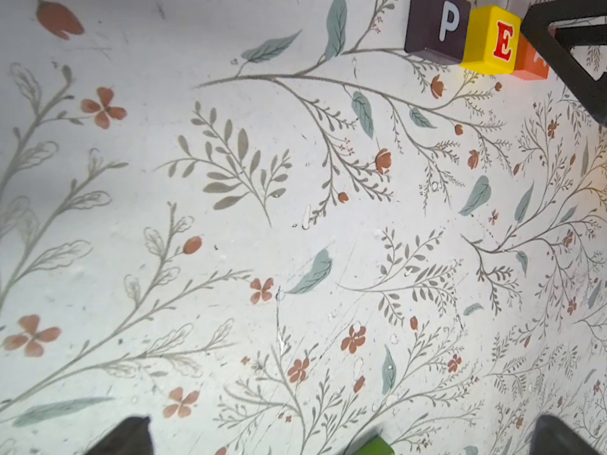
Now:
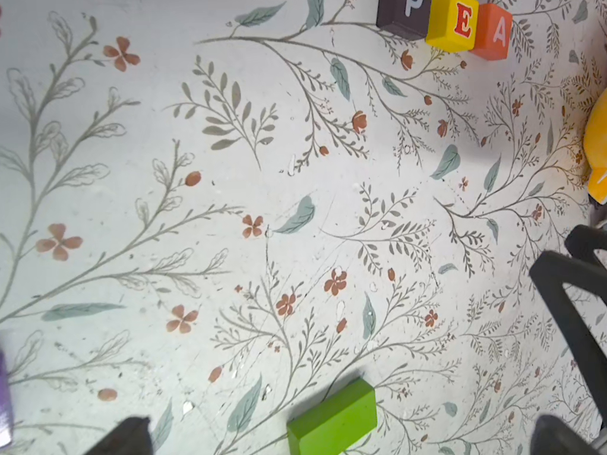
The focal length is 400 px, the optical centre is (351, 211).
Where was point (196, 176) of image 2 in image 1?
[196, 241]
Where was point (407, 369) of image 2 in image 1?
[427, 419]
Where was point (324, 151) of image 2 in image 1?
[343, 197]
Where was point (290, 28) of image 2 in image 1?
[306, 61]
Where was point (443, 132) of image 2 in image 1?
[474, 163]
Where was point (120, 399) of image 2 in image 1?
out of view
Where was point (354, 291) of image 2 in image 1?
[373, 346]
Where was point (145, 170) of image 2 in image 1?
[135, 242]
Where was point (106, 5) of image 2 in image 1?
[82, 50]
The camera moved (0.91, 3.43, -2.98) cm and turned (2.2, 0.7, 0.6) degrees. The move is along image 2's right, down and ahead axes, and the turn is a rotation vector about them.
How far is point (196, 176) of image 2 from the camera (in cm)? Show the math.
Same point in image 1: (196, 241)
Lens distortion: small
Without the rotation = (196, 241) rotated by (-2.2, -0.7, -0.6) degrees = (190, 258)
Shift in y = 258 - 176 = 82 px
Pixels from centre = 258 - 211 = 47 px
Depth = (focal length * move down - pixels from centre * move ahead) / shift = (400 * 3.43 - 47 * (-2.98)) / 82 = (1372 - (-140.06)) / 82 = 1512.06 / 82 = 18.4 cm
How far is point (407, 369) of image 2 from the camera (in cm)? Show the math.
Same point in image 1: (427, 419)
Lens distortion: small, but non-square pixels can throw off triangulation
Depth by eye: about 30.6 cm
